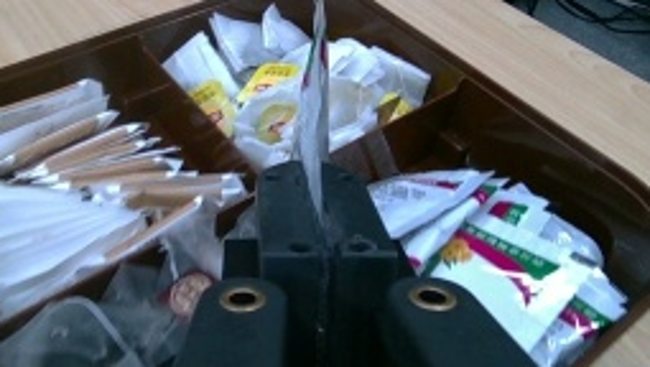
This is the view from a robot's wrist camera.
Query: The tray seen at 638,220 is how far from the camera?
Result: 0.252m
Query: What distance is the spot at 393,85 from the camera at?
Result: 0.314m
Query: From where this photo was taken, how far away is the spot at 296,276?
Result: 0.081m
Query: How far is the spot at 317,322 from me, looking through this camera?
Result: 0.083m
